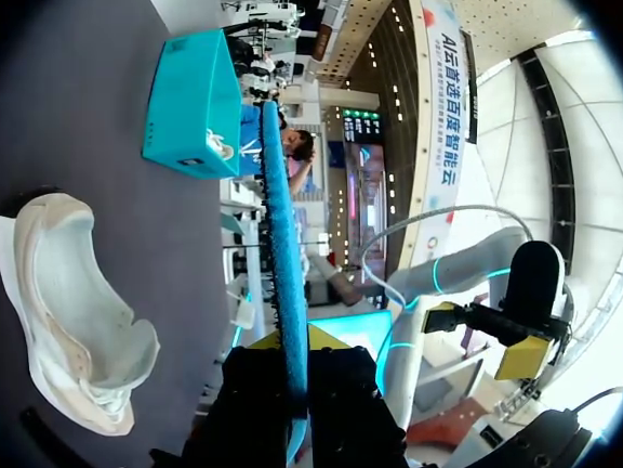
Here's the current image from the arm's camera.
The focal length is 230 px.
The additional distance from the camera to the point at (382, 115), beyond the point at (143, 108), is 6.6 meters.
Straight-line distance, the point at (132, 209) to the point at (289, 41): 6.5 meters.
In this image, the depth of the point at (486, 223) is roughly 5.2 meters.
